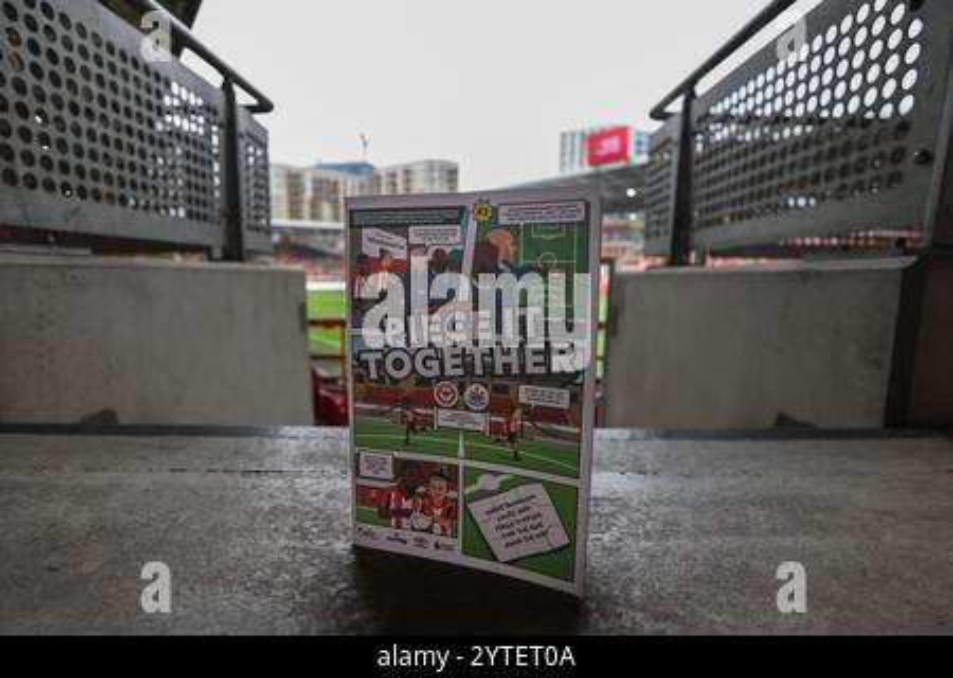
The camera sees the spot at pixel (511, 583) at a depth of 36.5 cm.
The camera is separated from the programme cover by 35.8 cm.
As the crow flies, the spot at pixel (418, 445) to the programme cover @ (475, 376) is 6.2 cm.
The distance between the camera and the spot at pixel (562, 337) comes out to 34.0 cm.
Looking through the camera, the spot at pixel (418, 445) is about 37.4 cm away.
